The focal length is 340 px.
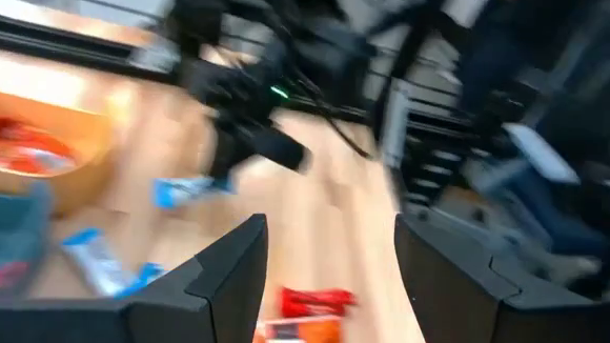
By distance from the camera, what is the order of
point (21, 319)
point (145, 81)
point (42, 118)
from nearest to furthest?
1. point (21, 319)
2. point (42, 118)
3. point (145, 81)

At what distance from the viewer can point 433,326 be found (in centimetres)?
8.2

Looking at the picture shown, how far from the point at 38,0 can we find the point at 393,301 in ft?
10.330

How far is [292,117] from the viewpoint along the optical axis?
0.618m

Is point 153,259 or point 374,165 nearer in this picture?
point 153,259

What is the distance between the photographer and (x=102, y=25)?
2.145 feet

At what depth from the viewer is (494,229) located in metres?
1.685

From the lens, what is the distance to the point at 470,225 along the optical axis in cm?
166.6

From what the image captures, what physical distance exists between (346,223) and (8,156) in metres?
0.406

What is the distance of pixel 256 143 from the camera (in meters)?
0.327

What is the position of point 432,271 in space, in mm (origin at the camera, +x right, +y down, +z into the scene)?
(30, 24, 82)

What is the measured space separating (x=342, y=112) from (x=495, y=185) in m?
0.901

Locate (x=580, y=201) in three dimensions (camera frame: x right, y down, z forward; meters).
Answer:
(0.883, 0.096, 1.092)

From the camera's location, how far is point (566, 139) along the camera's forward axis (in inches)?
45.08

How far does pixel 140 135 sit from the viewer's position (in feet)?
1.585

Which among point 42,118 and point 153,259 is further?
point 42,118

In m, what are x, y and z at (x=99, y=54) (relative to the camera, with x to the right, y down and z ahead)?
(-0.363, -0.207, 0.589)

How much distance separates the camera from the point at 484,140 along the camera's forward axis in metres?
0.705

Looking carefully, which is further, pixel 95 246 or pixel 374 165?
pixel 374 165

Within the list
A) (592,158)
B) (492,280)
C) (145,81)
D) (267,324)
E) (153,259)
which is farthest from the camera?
(592,158)

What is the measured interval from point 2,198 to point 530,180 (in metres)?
1.376

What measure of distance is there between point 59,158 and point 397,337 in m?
0.424

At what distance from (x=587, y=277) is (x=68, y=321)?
1737 millimetres
